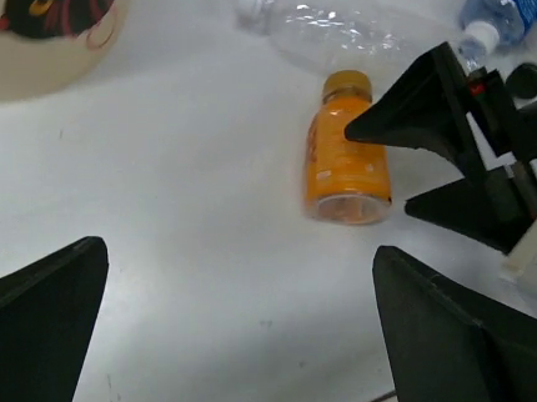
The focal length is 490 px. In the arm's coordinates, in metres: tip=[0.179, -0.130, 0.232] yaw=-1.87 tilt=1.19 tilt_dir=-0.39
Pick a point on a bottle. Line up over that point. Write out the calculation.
Bottle: at (347, 180)
Spot straight below the gripper: (176, 307)
Offset right in the image ≈ 0.109 m
Offset up in the image ≈ 0.086 m
Image right, in the arm's axes = (cos(yaw), sin(yaw)) = (cos(-1.87), sin(-1.87)) = (-0.295, -0.956)
Image up, in the arm's axes = (-sin(yaw), cos(yaw)) = (0.956, -0.295)
Move = offset right × image right + offset up × image up = 0.109 × (-0.295, -0.956) + 0.086 × (0.956, -0.295) = (0.050, -0.130) m
Target = tip + move = (0.179, -0.130) + (0.050, -0.130) = (0.229, -0.260) m
Length of the move = √(0.050² + (-0.130)²) = 0.139 m
Lined up to begin with (within 0.02 m)? 0.139 ≥ 0.02, so no
